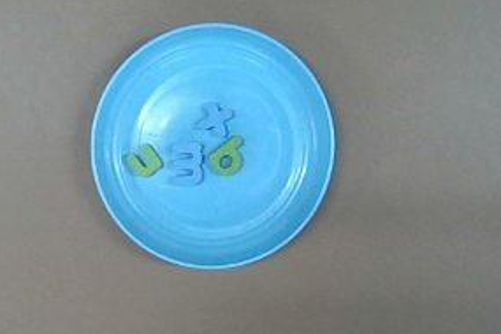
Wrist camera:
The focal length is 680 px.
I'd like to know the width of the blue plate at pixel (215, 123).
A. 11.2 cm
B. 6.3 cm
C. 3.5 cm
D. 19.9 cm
D.
